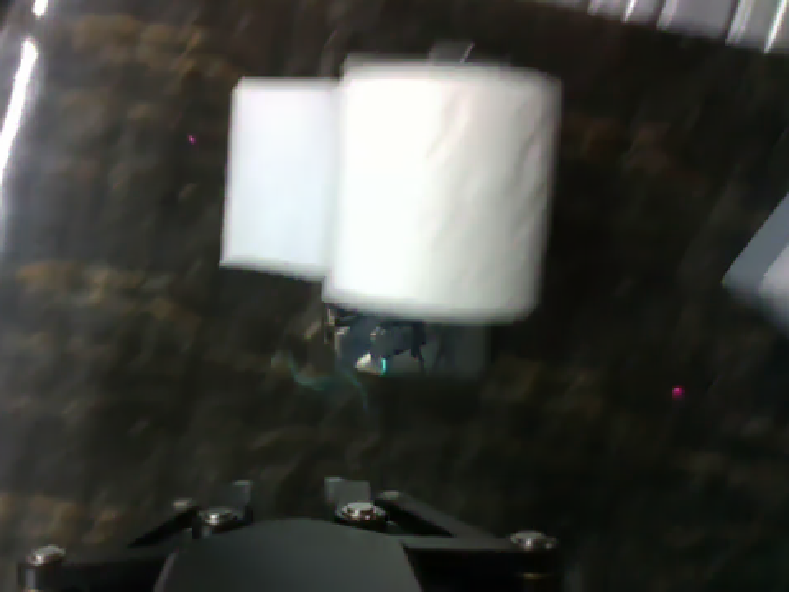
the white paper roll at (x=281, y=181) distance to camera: 42 centimetres
